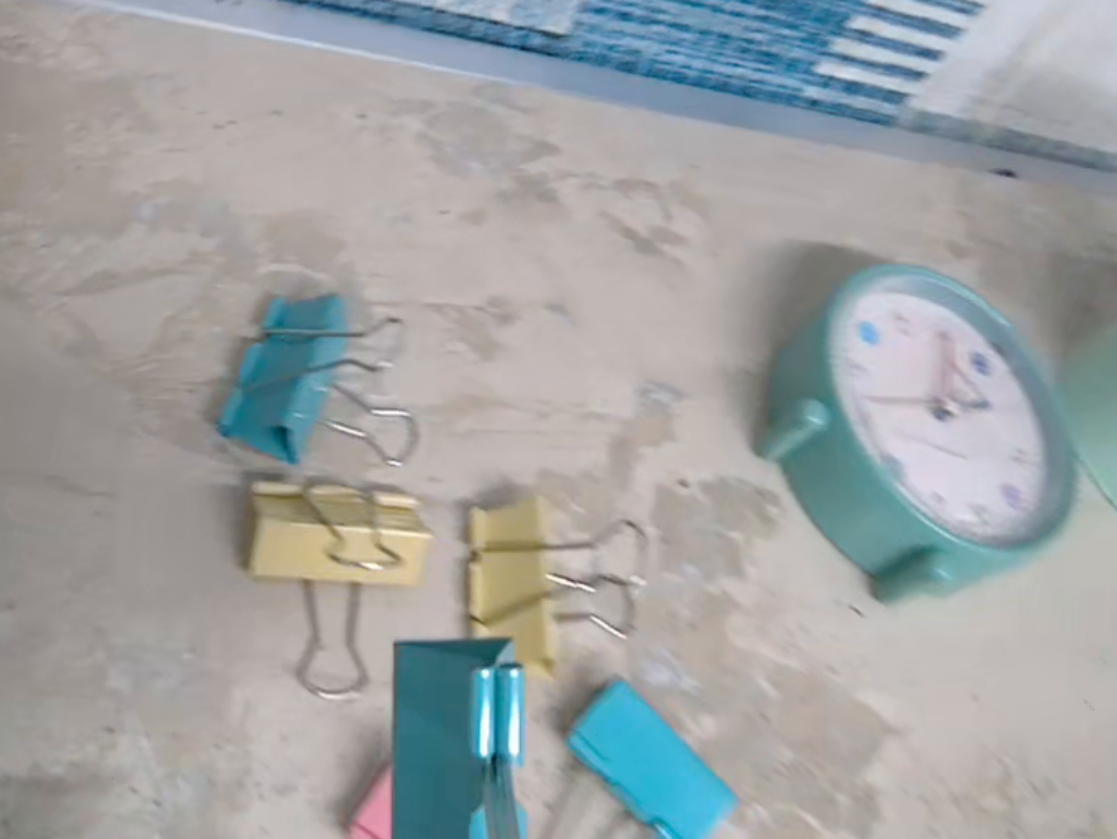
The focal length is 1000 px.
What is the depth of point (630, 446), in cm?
36.5
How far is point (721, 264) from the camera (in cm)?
42.5
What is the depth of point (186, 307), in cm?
31.7
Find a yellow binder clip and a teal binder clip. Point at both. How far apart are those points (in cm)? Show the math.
Yellow binder clip: pixel (514, 584), depth: about 30.9 cm
Teal binder clip: pixel (295, 361), depth: about 31.0 cm
Gap across the image: about 9.3 cm
Depth gap = 31.0 - 30.9 = 0.1 cm
Straight-line distance = sqrt(gap across the image^2 + depth gap^2) = sqrt(9.3^2 + 0.1^2) = 9.3 cm
